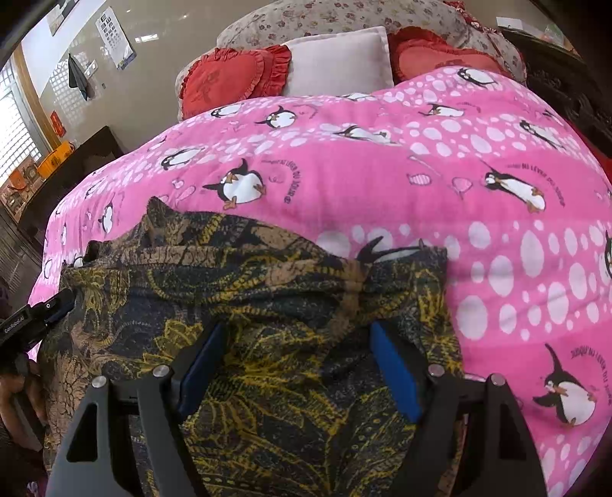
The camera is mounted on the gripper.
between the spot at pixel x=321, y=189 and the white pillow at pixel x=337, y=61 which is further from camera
The white pillow at pixel x=337, y=61.
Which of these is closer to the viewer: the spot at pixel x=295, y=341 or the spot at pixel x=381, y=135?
The spot at pixel x=295, y=341.
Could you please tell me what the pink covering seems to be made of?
Printed fabric
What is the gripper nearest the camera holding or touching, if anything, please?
A dark cloth with a yellow and brown pattern
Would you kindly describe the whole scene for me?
Grippers are handling a dark, floral-patterned cloth in front of a bed or couch with a pink cover printed with penguins. Behind it are a pale pillow and red cushions with ruffled edges, resting near a floral-patterned backrest or bundle. A window and some cluttered items are on the left, and papers hang on the wall.
